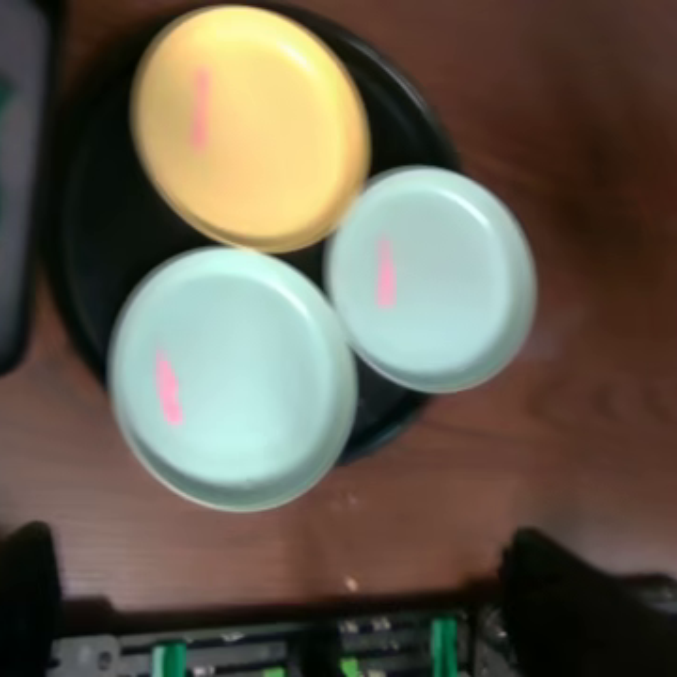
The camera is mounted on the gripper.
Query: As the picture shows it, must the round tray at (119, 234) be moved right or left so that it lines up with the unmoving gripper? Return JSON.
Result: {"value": "right"}
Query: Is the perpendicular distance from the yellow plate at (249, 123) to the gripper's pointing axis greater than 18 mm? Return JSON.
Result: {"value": true}
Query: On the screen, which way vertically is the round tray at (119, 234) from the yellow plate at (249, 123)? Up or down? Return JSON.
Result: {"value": "down"}
